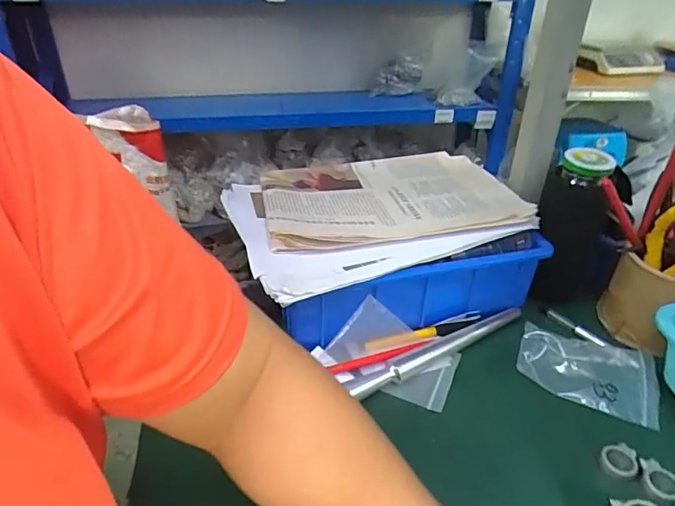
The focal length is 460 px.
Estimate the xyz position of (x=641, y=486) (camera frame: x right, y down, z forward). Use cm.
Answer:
(22.9, 17.7, 34.5)

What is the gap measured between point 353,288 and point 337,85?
256.8cm

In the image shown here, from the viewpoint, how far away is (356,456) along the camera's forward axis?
26.0 centimetres

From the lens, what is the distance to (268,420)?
252 mm

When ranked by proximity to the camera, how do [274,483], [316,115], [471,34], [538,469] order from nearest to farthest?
1. [274,483]
2. [538,469]
3. [471,34]
4. [316,115]

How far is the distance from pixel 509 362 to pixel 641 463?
128mm

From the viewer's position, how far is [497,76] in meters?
1.74

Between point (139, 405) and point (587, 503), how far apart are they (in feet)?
1.06

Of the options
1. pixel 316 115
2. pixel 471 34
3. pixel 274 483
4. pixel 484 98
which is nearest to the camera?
pixel 274 483

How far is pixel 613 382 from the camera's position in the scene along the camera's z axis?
42.2cm

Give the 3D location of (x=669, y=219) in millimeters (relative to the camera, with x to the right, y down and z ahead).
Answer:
(298, -30, 411)

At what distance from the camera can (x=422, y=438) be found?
396mm

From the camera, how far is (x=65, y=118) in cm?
18.4

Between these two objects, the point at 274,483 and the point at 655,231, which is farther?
the point at 655,231

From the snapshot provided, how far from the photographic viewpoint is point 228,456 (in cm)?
26.5

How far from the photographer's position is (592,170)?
0.46m

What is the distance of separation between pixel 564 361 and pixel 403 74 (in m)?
2.15

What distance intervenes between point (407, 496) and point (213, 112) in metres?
2.25

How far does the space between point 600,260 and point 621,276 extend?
0.04 meters

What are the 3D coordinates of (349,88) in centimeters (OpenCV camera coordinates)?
(7.2, -96.3, 267.3)

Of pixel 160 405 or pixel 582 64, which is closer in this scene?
pixel 160 405

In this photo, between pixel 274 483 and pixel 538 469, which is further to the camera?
pixel 538 469

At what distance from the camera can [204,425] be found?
256 mm
